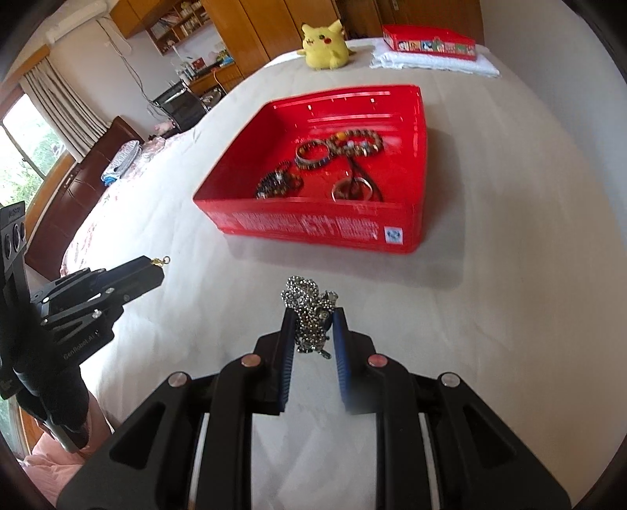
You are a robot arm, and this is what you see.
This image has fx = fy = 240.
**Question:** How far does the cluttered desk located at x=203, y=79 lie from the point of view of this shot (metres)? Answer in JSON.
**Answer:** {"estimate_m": 1.86}

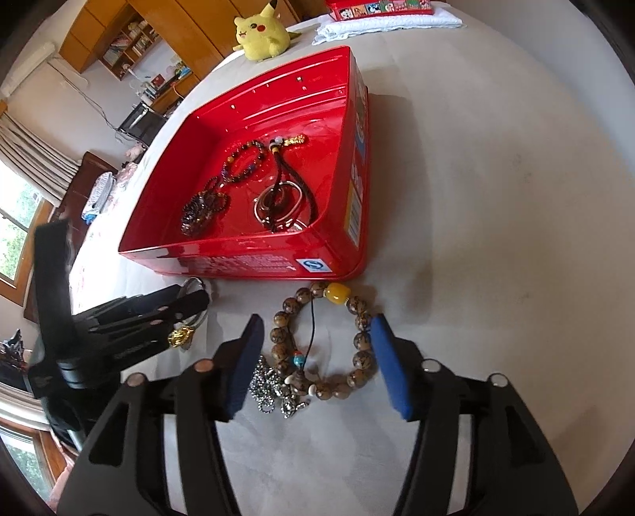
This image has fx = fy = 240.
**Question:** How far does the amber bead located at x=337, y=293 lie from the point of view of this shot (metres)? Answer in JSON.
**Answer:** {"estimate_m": 0.15}

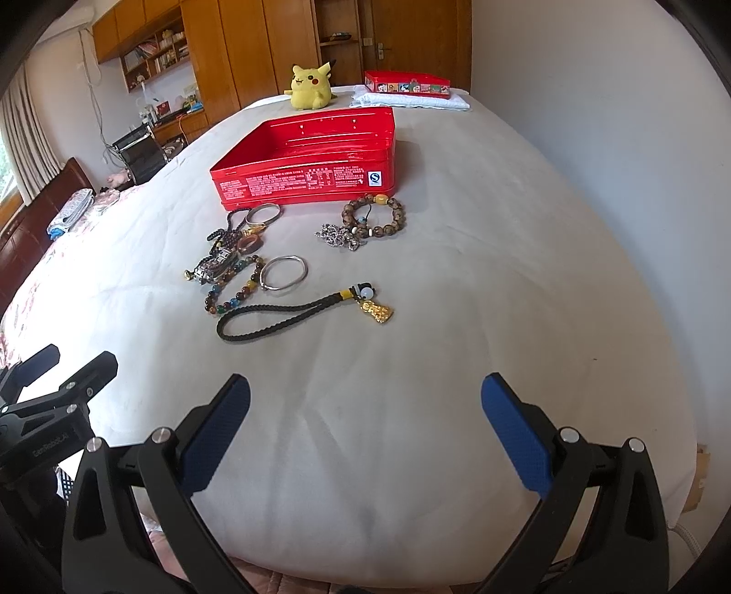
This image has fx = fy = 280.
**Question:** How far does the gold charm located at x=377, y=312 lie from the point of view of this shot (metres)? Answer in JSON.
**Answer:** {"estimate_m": 0.22}

